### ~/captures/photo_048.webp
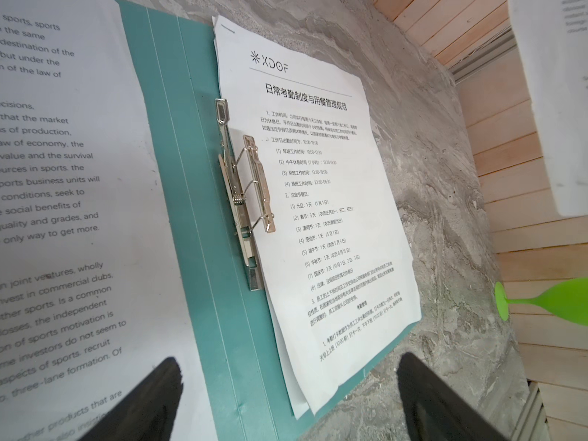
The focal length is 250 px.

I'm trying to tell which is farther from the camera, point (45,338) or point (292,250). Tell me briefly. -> Farther: point (292,250)
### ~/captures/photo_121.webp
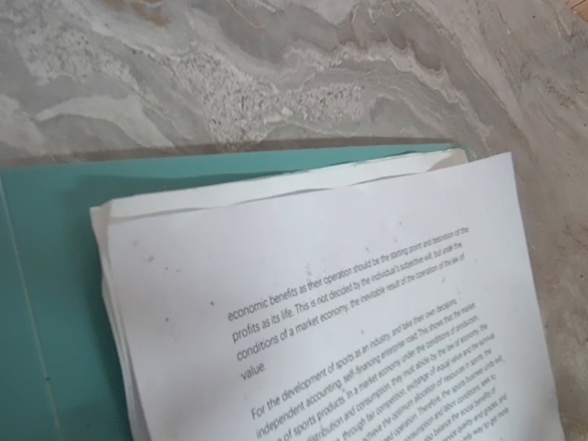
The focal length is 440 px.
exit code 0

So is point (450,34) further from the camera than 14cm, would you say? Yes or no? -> yes
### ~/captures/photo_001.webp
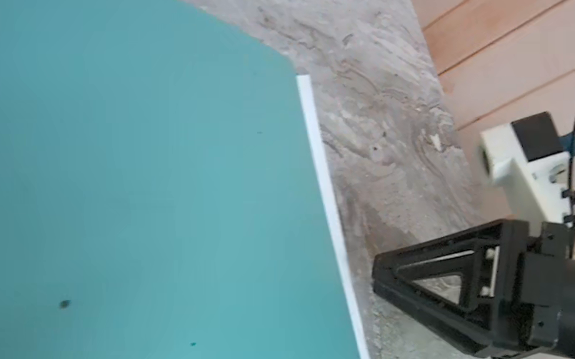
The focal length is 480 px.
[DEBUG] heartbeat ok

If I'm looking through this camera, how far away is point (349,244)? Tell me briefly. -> Roughly 32.9cm.
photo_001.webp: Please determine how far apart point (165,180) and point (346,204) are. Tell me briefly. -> approx 14.9cm
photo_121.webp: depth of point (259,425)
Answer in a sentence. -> It's roughly 12.6cm from the lens.
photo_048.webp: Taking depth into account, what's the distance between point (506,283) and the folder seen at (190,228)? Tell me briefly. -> Estimated: 73.8cm.
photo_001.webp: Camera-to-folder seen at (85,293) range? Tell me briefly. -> About 18.6cm.
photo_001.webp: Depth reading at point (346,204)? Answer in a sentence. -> I'd say 34.4cm.
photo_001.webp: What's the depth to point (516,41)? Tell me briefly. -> Maybe 57.1cm.
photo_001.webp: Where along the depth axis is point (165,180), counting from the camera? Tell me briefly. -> Around 23.5cm.
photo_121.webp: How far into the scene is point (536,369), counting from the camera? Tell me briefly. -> 25.8cm.
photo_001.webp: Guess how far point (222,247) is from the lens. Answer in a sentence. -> It's 24.5cm away.
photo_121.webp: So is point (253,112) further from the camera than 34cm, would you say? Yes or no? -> no
